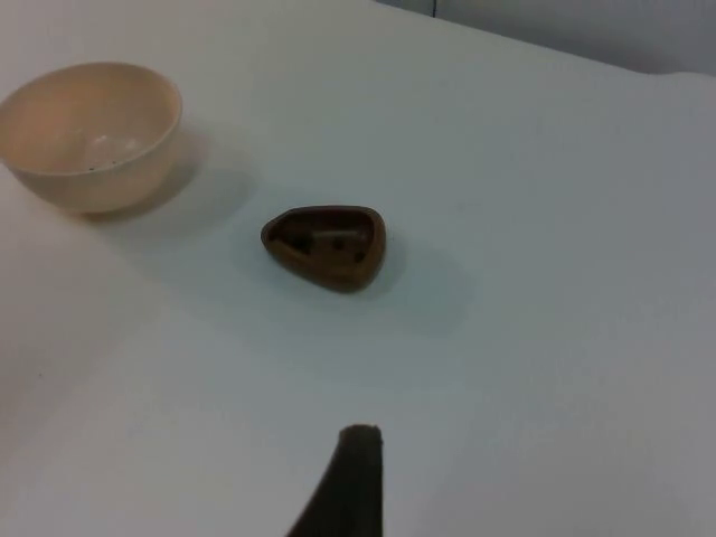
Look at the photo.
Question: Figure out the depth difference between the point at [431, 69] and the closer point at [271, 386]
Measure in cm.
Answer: Approx. 24.4 cm.

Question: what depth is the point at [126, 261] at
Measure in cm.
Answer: Approx. 52.3 cm.

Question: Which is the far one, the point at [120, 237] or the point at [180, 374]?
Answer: The point at [120, 237].

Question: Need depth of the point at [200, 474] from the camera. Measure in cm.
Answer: Approx. 40.8 cm.

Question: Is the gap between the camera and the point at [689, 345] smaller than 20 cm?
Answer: No.

